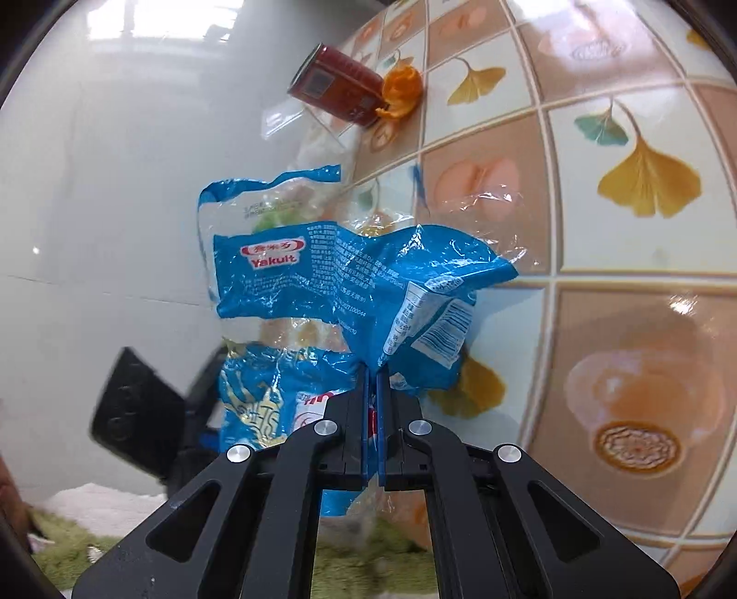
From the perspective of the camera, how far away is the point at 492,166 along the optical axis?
0.124 metres

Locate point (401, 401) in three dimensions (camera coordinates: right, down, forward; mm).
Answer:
(9, 33, 94)

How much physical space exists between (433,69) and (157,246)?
44.3 centimetres

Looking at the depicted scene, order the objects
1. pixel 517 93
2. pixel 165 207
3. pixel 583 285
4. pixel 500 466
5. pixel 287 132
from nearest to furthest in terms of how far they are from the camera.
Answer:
pixel 500 466, pixel 583 285, pixel 517 93, pixel 165 207, pixel 287 132

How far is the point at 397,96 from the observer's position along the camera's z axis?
0.167 m

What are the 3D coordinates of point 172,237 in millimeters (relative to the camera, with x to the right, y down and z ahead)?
(-326, -106, 356)

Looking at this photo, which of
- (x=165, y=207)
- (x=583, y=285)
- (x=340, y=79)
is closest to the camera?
(x=583, y=285)

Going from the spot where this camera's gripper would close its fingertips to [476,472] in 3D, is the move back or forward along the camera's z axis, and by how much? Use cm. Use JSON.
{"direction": "back", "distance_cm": 6.6}

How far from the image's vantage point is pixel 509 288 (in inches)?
4.42

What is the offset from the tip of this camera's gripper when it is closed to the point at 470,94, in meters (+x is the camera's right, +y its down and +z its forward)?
(0.058, -0.169, 0.007)

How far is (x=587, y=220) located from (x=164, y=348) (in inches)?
20.19

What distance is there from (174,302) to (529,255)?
466 mm

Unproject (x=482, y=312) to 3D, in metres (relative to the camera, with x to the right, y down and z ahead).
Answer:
(0.048, 0.004, 0.123)

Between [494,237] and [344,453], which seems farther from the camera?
[494,237]

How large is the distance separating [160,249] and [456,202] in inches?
17.26

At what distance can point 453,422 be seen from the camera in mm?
125

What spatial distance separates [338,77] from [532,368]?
0.776 feet

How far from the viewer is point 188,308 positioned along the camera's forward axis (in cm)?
38.0

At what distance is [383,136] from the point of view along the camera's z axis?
211 millimetres

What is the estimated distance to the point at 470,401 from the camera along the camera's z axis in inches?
4.73

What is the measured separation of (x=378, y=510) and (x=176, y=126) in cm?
60.4

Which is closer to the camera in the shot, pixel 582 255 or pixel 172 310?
pixel 582 255

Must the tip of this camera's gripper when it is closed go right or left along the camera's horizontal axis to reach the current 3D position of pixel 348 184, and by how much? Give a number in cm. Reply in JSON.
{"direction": "left", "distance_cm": 2.8}

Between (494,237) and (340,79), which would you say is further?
(340,79)

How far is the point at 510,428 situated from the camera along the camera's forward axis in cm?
10.1

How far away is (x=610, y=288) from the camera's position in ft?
0.248

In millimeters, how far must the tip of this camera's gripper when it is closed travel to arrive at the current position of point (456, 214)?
94
